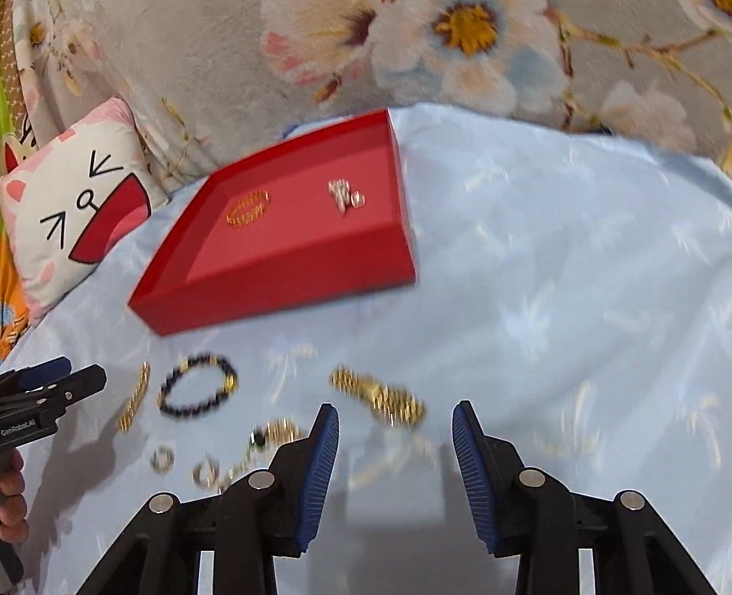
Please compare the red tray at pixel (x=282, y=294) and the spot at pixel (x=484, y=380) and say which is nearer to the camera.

the spot at pixel (x=484, y=380)

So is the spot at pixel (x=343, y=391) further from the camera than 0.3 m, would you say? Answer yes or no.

no

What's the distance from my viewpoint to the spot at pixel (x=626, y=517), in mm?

49 mm

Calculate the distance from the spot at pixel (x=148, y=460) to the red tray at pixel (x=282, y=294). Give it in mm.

155 mm

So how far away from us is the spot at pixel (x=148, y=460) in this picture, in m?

0.185 m

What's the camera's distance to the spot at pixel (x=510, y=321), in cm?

19.8 cm

